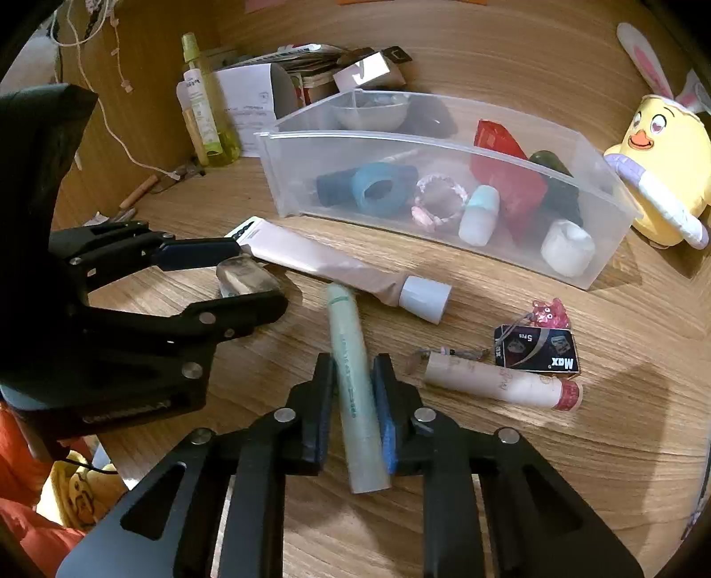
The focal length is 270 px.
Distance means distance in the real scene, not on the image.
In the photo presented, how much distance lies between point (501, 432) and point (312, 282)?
0.446ft

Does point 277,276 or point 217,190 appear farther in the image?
point 217,190

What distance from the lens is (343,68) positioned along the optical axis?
262 mm

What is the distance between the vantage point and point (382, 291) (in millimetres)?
138

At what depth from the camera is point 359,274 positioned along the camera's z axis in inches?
5.76

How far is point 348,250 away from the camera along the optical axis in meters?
0.188

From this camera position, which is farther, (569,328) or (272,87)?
(272,87)

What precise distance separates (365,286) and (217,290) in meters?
0.108

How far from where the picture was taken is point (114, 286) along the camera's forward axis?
0.201 m

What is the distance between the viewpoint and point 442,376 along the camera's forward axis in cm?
11.2

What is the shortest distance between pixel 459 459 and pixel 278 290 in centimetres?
12.5

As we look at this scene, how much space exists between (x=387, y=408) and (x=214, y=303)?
0.082 metres

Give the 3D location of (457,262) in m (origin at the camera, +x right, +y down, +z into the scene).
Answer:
(0.070, -0.021, 0.171)

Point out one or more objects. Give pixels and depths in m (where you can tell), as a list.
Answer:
- long pink tube (329, 262): 0.154 m
- small black box (538, 349): 0.117 m
- clear plastic bin (444, 145)
- pale green tube (350, 351): 0.119 m
- yellow plush chick (657, 155)
- beige tube (497, 382): 0.105 m

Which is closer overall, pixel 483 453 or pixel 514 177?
pixel 483 453

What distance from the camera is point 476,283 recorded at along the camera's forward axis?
0.158 m

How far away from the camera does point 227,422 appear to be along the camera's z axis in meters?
0.119

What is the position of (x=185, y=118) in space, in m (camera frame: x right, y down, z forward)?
(-0.246, -0.263, 0.290)
